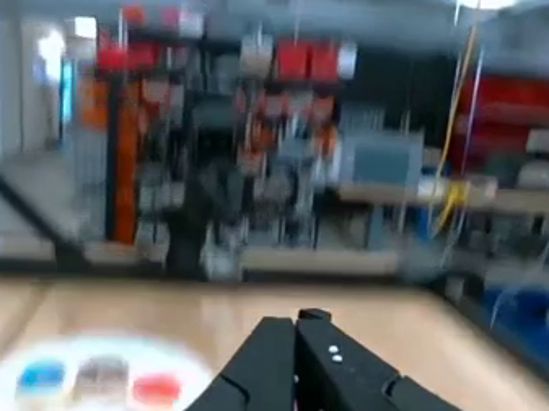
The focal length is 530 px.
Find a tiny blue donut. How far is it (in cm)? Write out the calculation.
Location: (44, 372)
Opposite edges: (21, 375), (64, 375)
Size in the image = 64 - 21 = 43 px
Physical size: about 3.5 cm
Distance = focal length * physical size / size in the image = 530 * 3.5 / 43 = 43.1 cm
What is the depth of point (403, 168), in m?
2.142
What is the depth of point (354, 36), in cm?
371.8
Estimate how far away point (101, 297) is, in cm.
66.7
